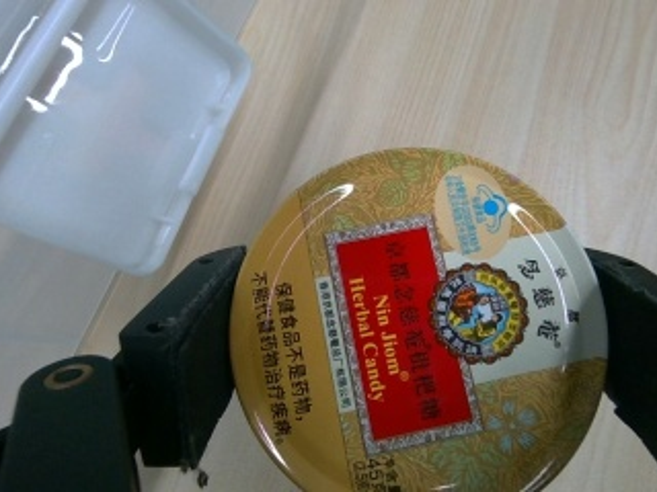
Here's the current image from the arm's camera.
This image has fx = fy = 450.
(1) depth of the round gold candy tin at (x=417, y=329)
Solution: 0.076 meters
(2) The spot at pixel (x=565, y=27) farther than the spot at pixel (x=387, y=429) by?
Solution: 0.116 meters
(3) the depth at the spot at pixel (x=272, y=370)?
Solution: 0.079 meters
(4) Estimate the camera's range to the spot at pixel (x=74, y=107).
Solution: 0.108 meters
